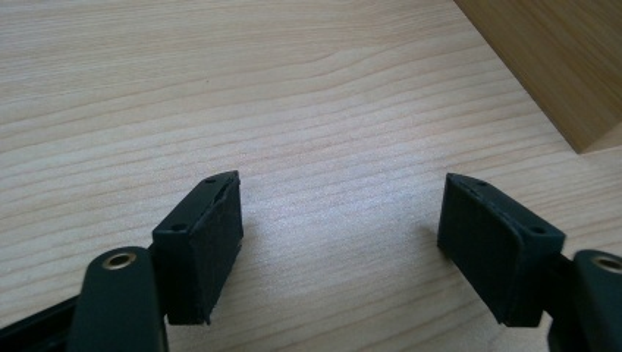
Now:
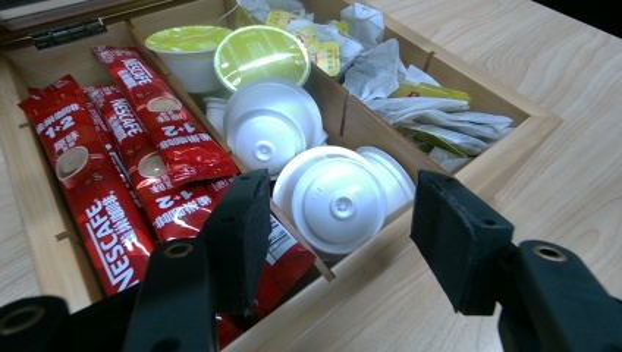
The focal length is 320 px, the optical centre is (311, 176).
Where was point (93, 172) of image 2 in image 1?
out of view
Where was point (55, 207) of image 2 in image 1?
out of view
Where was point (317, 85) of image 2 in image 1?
out of view
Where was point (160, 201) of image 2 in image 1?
out of view
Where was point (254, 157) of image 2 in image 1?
out of view
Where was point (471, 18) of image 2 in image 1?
out of view
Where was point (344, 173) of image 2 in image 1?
out of view
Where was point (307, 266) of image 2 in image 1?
moved
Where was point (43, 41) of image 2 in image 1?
out of view
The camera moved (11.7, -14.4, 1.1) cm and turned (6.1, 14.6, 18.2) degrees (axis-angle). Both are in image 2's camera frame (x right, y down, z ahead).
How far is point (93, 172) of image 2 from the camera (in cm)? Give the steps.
Match in image 1: out of view, so can't triangulate
Depth by eye ≈ 12.8 cm
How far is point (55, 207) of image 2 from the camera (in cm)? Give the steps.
Match in image 1: out of view, so can't triangulate
Depth by eye ≈ 12.3 cm
